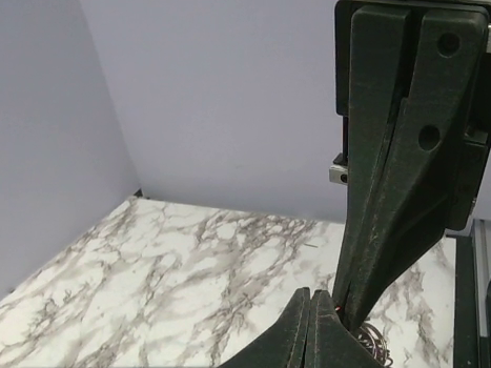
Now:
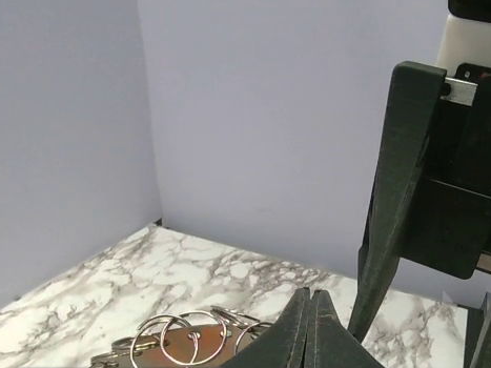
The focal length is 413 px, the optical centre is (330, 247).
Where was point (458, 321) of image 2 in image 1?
[447, 251]
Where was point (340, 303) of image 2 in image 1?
[328, 249]
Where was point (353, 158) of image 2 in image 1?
[323, 100]
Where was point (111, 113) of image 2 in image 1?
[63, 87]
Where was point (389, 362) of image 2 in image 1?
[383, 301]
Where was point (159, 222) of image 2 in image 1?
[139, 193]
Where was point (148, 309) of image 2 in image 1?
[142, 283]
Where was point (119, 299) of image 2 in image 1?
[111, 277]
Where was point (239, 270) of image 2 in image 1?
[225, 231]
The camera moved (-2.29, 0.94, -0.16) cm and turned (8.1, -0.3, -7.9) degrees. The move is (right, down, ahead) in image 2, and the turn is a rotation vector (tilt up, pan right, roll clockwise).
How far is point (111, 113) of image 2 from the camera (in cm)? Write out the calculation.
In image 1: (63, 87)
Lens distortion: small
With the camera's turn undone = (63, 87) rotated by (-8.1, 0.3, 7.9) degrees = (98, 119)
Shift in x = 98 - 111 = -13 px
Pixels from centre = 98 - 330 = -232 px
Depth = (focal length * move right - pixels from centre * move ahead) / shift = (413 * (-2.29) - (-232) * (-0.16)) / (-13) = (-945.77 - 37.12) / (-13) = -982.89 / (-13) = 75.6 cm
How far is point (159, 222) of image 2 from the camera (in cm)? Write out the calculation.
In image 1: (139, 193)
Lens distortion: small
With the camera's turn undone = (139, 193) rotated by (-8.1, 0.3, 7.9) degrees = (149, 226)
Shift in x = 149 - 159 = -10 px
Pixels from centre = 149 - 330 = -181 px
Depth = (focal length * move right - pixels from centre * move ahead) / shift = (413 * (-2.29) - (-181) * (-0.16)) / (-10) = (-945.77 - 28.96) / (-10) = -974.73 / (-10) = 97.5 cm
